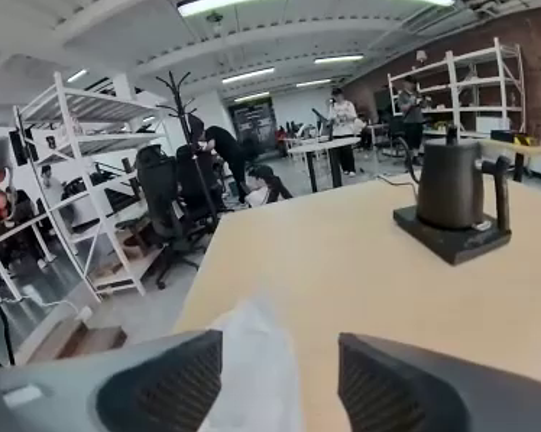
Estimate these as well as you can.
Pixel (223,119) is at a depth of 5.101 metres.
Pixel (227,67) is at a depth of 4.237 metres.
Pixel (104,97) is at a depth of 1.699 metres.
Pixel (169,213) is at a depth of 1.752 metres.
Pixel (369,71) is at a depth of 4.783 metres.
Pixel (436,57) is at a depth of 3.062 metres.
